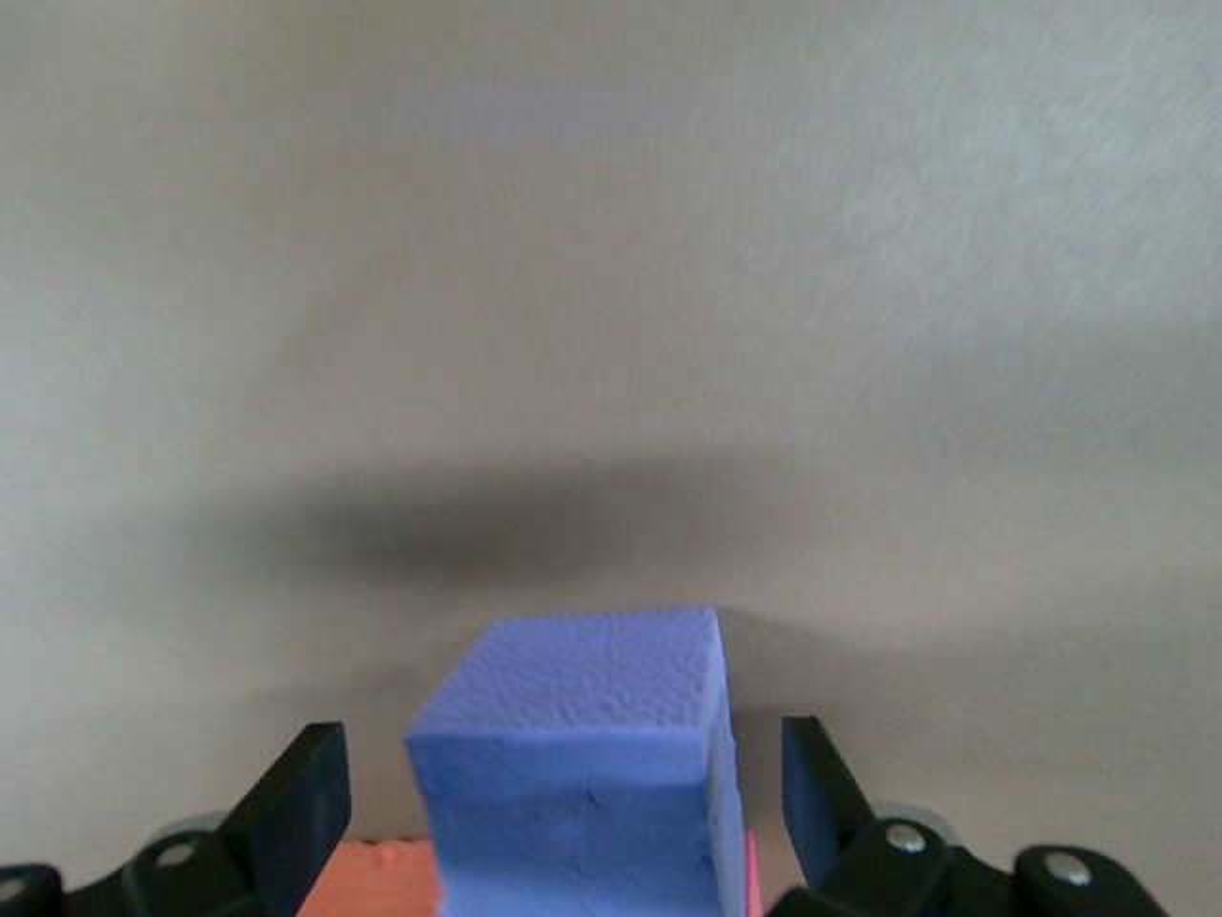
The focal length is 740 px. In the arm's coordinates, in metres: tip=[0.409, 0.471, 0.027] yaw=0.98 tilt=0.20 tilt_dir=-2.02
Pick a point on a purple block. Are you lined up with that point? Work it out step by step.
Purple block: at (569, 753)
Spot straight below the gripper: (566, 730)
Offset right in the image ≈ 0.009 m
Offset up in the image ≈ 0.013 m, ignoring height (the point only appears below the landing spot because of the viewpoint)
Image right, in the arm's axes = (cos(yaw), sin(yaw)) = (cos(0.98), sin(0.98)) = (0.557, 0.830)
Image up, in the arm's axes = (-sin(yaw), cos(yaw)) = (-0.830, 0.557)
Move = offset right * image right + offset up * image up = 0.009 * (0.557, 0.830) + 0.013 * (-0.830, 0.557) = (-0.006, 0.015) m
Target = tip + move = (0.409, 0.471) + (-0.006, 0.015) = (0.403, 0.486) m
Length of the move = sqrt((-0.006)^2 + 0.015^2) = 0.016 m
Lined up (within 0.02 m)? 0.016 < 0.02, so yes
